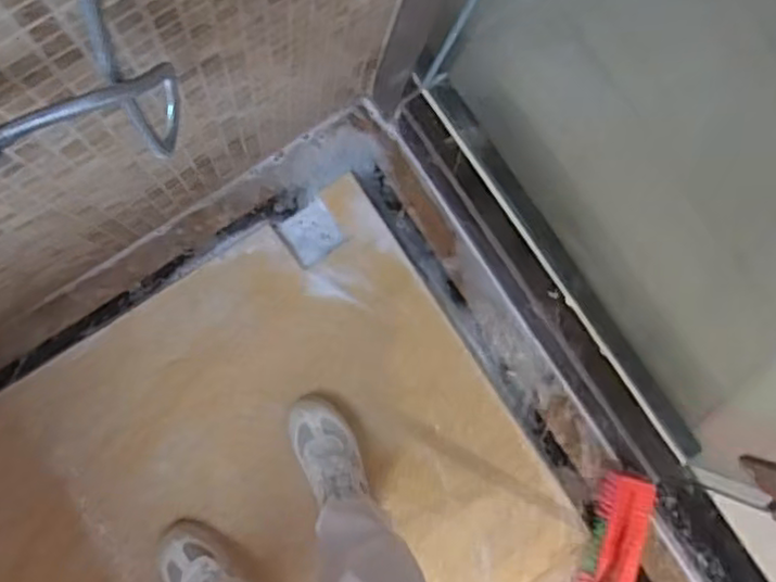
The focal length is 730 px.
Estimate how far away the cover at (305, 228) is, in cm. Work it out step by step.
Edge pixels: (289, 248), (335, 217)
True size ≈ 9.7 cm
Size in pixels = √((335 − 289)² + (248 − 217)²) = 55 px
Depth = focal length × true size / size in pixels = 730 × 9.7 / 55 = 128.7 cm
